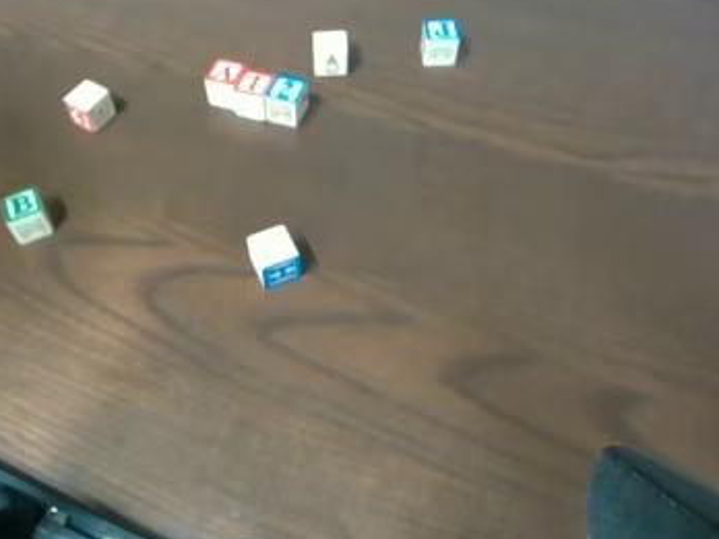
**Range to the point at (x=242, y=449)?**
approx. 43.9 centimeters

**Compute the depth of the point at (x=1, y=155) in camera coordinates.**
approx. 56.9 centimeters

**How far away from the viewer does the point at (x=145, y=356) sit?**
approx. 47.1 centimeters

